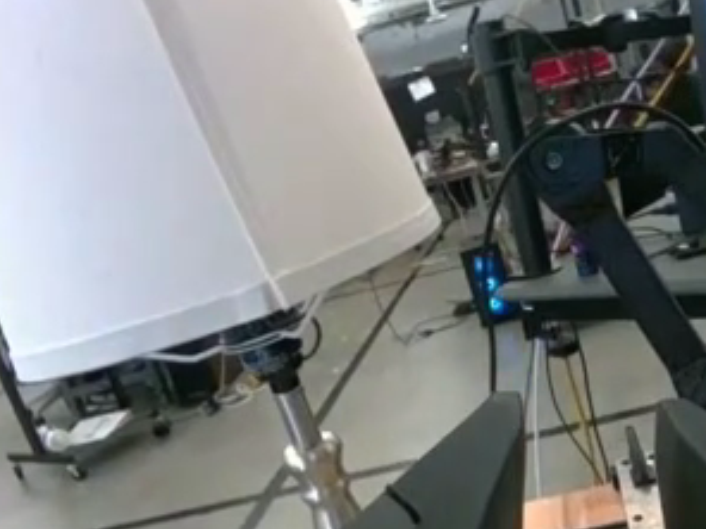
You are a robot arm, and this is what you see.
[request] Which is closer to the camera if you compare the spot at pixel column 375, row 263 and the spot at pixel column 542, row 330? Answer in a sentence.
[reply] The spot at pixel column 375, row 263 is closer to the camera.
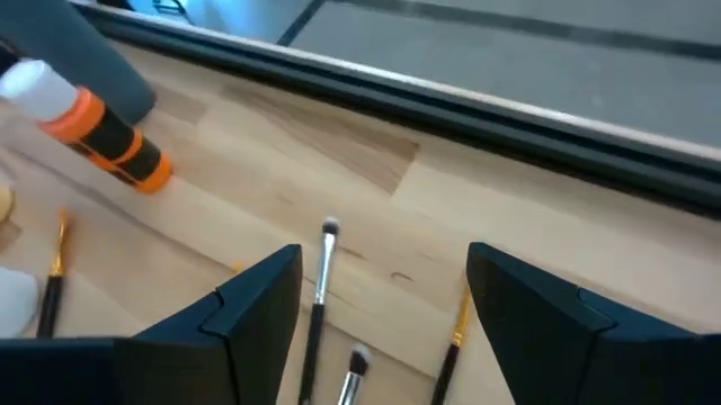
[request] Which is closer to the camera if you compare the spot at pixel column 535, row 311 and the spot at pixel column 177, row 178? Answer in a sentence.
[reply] The spot at pixel column 535, row 311 is closer to the camera.
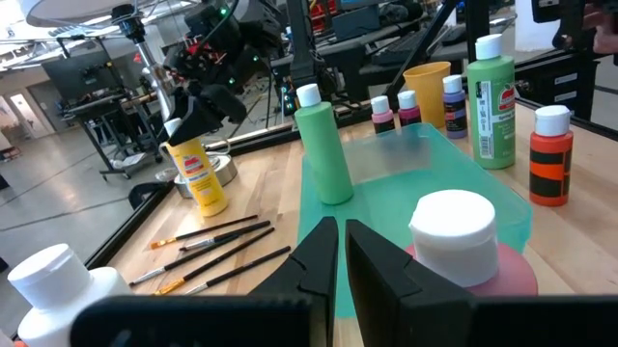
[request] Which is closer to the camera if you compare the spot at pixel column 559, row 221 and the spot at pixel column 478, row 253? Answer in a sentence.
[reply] The spot at pixel column 478, row 253 is closer to the camera.
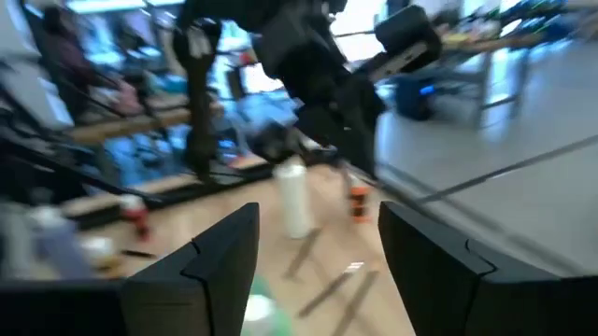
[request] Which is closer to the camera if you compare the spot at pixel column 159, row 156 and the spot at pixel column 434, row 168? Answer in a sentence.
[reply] The spot at pixel column 434, row 168 is closer to the camera.
